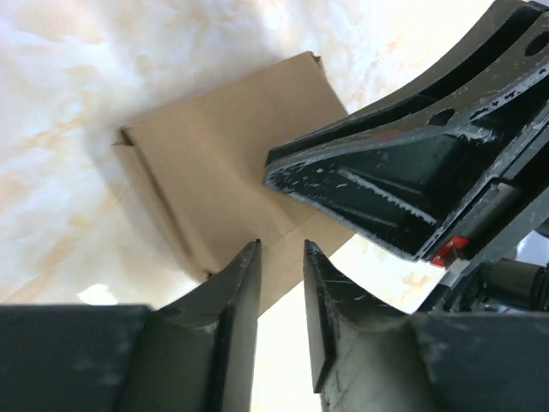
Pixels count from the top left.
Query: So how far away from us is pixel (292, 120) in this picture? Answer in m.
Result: about 0.189 m
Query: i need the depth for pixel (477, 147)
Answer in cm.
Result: about 12.5 cm
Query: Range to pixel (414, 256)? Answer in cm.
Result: about 15.1 cm
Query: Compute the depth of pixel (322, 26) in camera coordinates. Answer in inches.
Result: about 9.6 in
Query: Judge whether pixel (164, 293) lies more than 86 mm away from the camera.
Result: yes
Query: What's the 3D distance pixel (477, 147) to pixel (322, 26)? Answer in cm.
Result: about 16.7 cm
